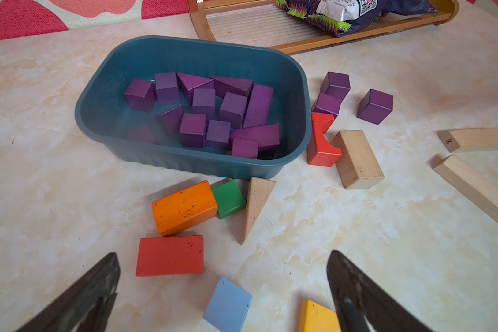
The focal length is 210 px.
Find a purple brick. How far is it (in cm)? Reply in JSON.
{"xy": [376, 105], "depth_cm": 27.1}
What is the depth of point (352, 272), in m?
0.08
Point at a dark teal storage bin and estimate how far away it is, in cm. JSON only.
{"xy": [145, 55], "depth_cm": 28.4}
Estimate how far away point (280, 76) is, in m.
0.27
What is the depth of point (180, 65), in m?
0.29
